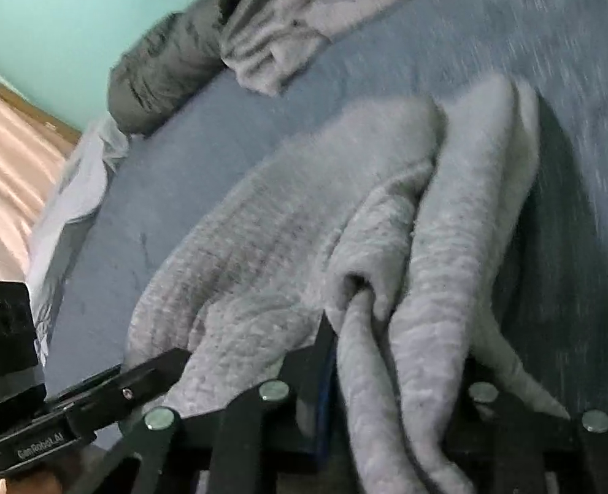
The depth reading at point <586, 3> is 23.6 centimeters.
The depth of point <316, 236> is 16.1 centimeters.
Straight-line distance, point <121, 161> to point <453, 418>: 154.1 centimeters.
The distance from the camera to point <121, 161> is 135.3 centimeters.
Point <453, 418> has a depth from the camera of 7.0 centimeters.
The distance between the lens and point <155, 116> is 105.8 centimeters.
